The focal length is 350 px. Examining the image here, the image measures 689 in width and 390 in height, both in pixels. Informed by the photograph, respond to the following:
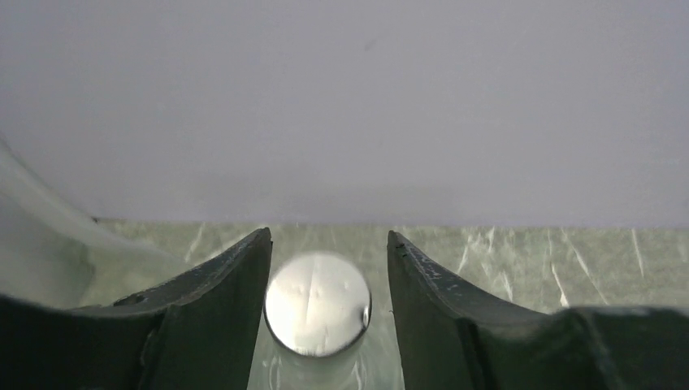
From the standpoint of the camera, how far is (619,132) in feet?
1.020

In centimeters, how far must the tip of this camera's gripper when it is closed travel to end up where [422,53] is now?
16.8

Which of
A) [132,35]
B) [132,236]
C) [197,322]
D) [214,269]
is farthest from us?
[132,236]

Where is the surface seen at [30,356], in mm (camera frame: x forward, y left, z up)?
(39, 36, -18)

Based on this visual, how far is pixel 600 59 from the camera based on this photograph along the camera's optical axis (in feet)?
0.836

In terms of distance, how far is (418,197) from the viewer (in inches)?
14.68

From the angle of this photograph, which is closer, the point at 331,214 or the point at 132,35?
the point at 132,35

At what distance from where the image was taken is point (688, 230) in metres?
0.430

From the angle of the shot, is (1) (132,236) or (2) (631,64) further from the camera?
(1) (132,236)

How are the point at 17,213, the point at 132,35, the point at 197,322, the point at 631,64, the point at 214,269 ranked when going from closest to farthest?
the point at 197,322 < the point at 214,269 < the point at 132,35 < the point at 631,64 < the point at 17,213

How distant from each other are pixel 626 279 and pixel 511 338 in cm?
45.1

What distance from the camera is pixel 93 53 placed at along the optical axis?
0.244m

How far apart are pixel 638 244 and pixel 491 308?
469 mm

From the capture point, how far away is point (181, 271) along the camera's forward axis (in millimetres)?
354

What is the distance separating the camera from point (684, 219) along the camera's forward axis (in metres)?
0.423

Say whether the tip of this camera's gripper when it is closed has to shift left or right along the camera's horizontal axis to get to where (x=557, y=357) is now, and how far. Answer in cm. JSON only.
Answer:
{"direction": "right", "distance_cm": 2.9}

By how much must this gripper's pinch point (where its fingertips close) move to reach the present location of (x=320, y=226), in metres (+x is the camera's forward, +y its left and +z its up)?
(0.250, 0.020, -0.016)

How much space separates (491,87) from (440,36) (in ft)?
0.208

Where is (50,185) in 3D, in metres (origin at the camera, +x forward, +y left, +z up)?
(0.352, 0.297, 0.012)

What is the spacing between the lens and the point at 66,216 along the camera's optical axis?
38.1cm

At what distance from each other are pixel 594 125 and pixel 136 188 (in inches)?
17.24

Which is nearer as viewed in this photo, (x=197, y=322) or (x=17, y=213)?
(x=197, y=322)

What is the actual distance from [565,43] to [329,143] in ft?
0.633

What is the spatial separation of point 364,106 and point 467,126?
9.3 centimetres

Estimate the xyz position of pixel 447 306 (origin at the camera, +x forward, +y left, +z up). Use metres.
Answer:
(0.071, -0.021, -0.022)

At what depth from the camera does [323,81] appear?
266 mm

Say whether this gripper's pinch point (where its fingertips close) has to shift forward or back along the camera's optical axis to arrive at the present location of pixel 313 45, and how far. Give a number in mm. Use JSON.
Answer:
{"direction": "forward", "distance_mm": 94}
